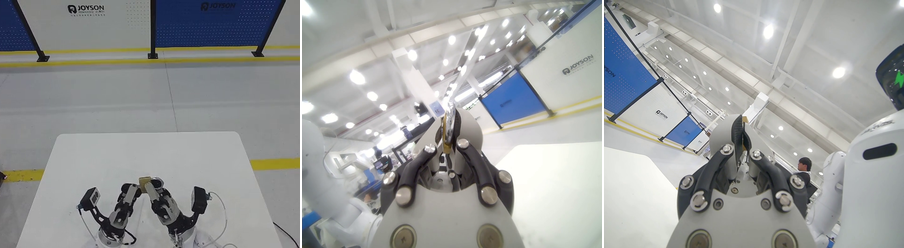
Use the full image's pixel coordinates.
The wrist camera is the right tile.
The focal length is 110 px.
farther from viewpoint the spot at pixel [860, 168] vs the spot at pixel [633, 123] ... the spot at pixel [633, 123]
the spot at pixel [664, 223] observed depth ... 0.33 meters
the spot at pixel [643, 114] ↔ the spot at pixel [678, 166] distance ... 1.33 meters
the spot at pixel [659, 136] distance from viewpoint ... 2.93 meters
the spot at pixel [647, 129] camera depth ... 2.48 meters
